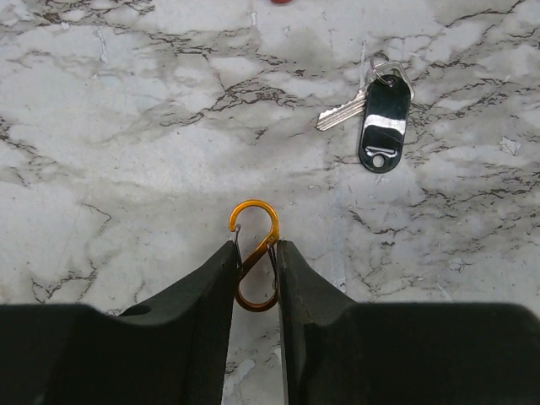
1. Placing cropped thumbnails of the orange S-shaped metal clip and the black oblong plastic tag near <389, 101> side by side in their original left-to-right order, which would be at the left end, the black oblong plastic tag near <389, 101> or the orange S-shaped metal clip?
the orange S-shaped metal clip
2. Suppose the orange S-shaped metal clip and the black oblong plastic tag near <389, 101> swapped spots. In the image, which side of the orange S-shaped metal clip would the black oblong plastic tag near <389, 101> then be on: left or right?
left
